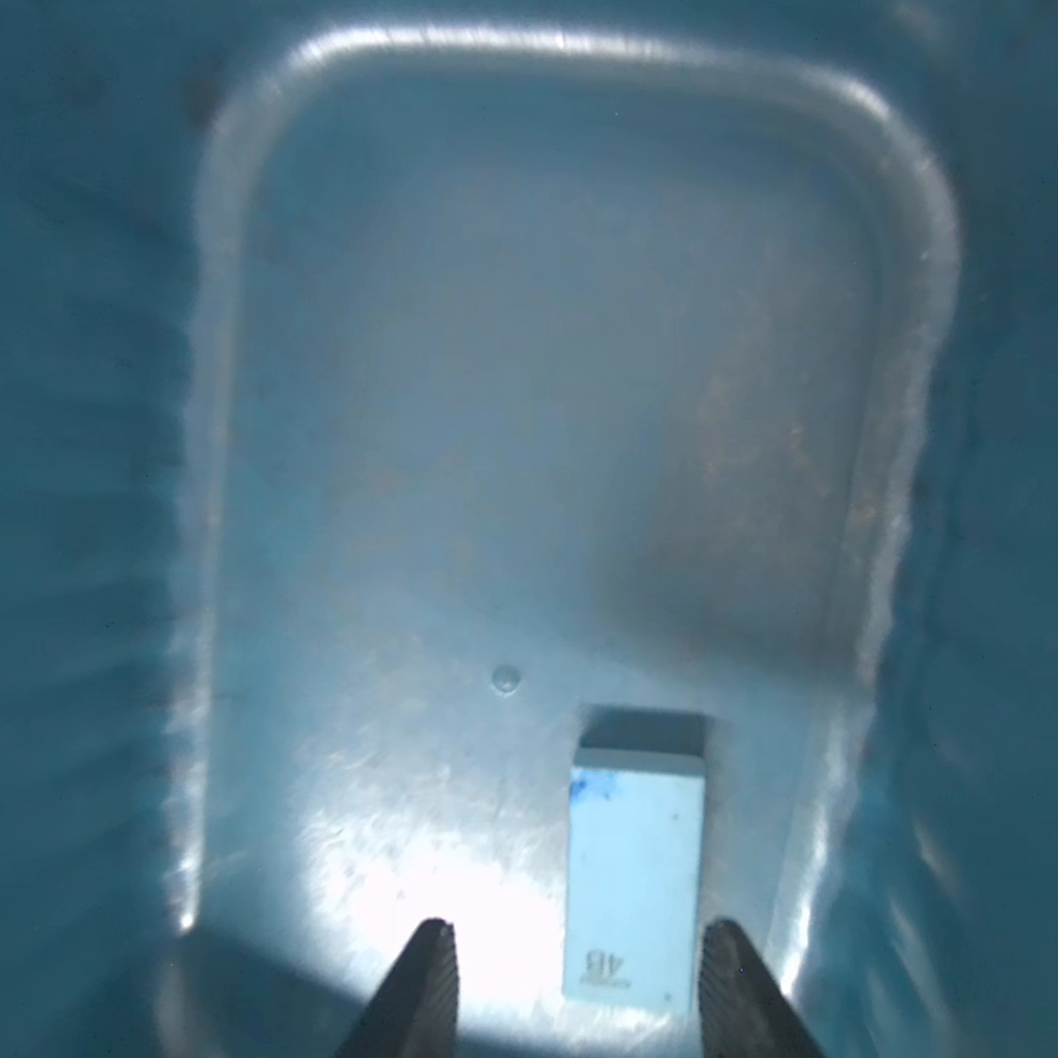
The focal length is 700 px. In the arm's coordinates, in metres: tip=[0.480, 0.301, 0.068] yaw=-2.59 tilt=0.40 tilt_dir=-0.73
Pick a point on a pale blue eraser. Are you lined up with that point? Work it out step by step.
Pale blue eraser: pixel (639, 792)
Where the gripper would land: (609, 844)
Gap right in the picture: about 0.006 m
Gap up in the picture: about 0.009 m
Picture right, in the arm's axes = (cos(yaw), sin(yaw)) = (cos(-2.59), sin(-2.59)) = (-0.852, -0.524)
Picture up, in the arm's axes = (-sin(yaw), cos(yaw)) = (0.524, -0.852)
Move = gap right * picture right + gap up * picture up = 0.006 * (-0.852, -0.524) + 0.009 * (0.524, -0.852) = (0.000, -0.011) m
Goal = tip + move = (0.480, 0.301) + (0.000, -0.011) = (0.480, 0.290) m
Distance to move = sqrt(0.000^2 + (-0.011)^2) = 0.011 m
Lined up (within 0.02 m)? 0.011 < 0.02, so yes
